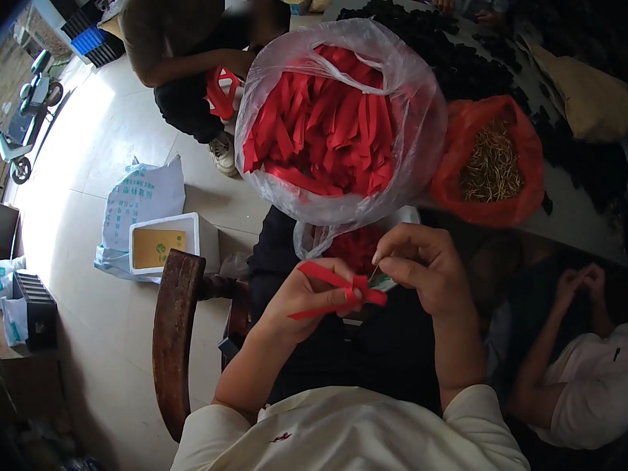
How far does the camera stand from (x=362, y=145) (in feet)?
0.978

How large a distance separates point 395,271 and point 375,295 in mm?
31

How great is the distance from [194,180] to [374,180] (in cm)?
95.2

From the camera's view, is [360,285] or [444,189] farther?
[444,189]

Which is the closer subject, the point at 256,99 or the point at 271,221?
the point at 256,99

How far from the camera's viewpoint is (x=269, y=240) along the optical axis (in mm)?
555

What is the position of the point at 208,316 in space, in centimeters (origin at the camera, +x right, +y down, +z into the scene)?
(-45.8, 35.0, 93.0)

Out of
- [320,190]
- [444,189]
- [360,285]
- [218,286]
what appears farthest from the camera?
[218,286]

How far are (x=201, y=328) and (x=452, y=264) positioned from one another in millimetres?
966

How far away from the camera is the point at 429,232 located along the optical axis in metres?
0.192

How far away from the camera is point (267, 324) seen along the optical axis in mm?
234

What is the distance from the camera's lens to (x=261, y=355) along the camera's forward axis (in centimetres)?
24.8

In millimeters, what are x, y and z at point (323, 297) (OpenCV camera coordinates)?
(9, 58, 219)

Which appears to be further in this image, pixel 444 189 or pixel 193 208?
pixel 193 208

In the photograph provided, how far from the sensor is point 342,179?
0.329 meters

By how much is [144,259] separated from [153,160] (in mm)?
617

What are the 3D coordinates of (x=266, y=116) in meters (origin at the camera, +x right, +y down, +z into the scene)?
(-0.069, -0.172, 0.315)

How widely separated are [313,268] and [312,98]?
0.245m

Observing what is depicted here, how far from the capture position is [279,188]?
13.01 inches

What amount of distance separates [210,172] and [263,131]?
78.2cm

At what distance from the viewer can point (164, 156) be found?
102.1 cm

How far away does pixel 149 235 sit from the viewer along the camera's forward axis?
2.528 ft

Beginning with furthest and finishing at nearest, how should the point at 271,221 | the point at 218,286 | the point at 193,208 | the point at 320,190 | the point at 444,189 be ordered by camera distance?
the point at 193,208 > the point at 271,221 > the point at 218,286 > the point at 320,190 > the point at 444,189
